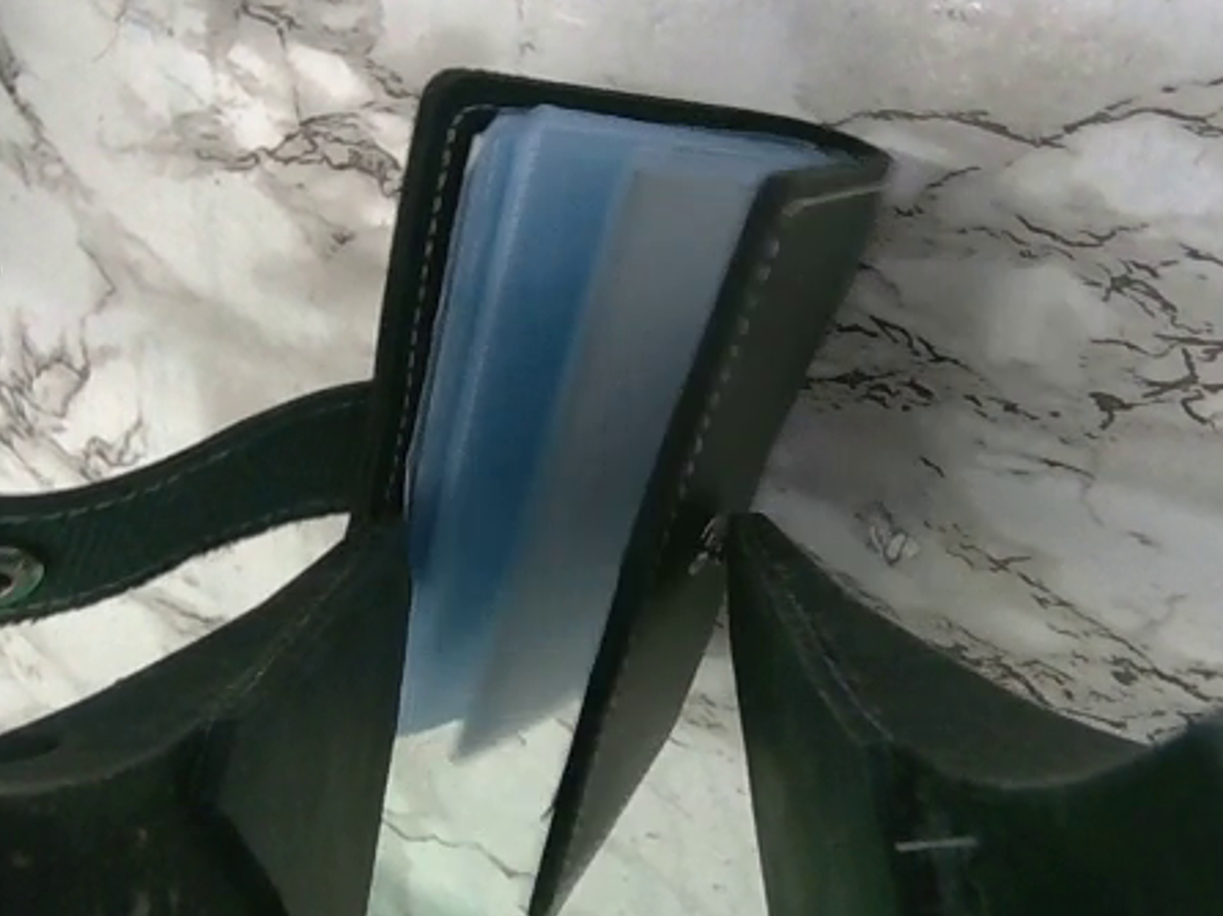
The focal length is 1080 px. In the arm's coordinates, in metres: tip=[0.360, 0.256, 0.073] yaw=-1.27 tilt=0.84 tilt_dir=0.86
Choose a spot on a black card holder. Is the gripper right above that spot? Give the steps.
Black card holder: at (810, 223)
Spot straight below the gripper: (572, 538)
Offset right in the image ≈ 0.031 m
Offset up in the image ≈ 0.044 m
Image right, in the arm's axes = (cos(yaw), sin(yaw)) = (cos(-1.27), sin(-1.27)) = (0.296, -0.955)
Image up, in the arm's axes = (-sin(yaw), cos(yaw)) = (0.955, 0.296)
Move = offset right * image right + offset up * image up = 0.031 * (0.296, -0.955) + 0.044 * (0.955, 0.296) = (0.051, -0.017) m
New position = tip + move = (0.360, 0.256) + (0.051, -0.017) = (0.411, 0.239) m
Length of the move = sqrt(0.051^2 + (-0.017)^2) = 0.054 m
Lined up (within 0.02 m)? 0.054 >= 0.02, so no
